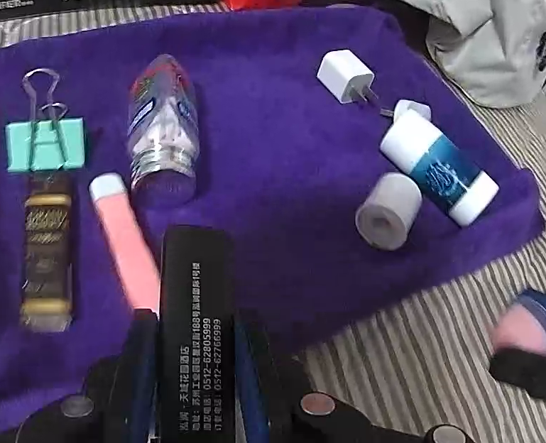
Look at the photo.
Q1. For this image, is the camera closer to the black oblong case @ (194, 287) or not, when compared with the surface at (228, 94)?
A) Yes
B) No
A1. A)

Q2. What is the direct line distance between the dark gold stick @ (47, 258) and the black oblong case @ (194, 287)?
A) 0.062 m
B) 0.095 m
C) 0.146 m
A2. B)

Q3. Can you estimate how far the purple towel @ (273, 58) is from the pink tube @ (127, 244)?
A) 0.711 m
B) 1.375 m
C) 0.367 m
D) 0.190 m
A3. D)

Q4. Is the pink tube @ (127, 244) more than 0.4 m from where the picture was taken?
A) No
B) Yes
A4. A)

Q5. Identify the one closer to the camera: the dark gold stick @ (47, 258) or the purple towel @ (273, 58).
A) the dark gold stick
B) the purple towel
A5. A)

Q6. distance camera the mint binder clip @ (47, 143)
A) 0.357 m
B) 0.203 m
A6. B)

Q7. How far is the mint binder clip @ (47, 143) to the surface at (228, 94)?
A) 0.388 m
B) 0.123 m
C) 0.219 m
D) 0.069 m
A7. B)

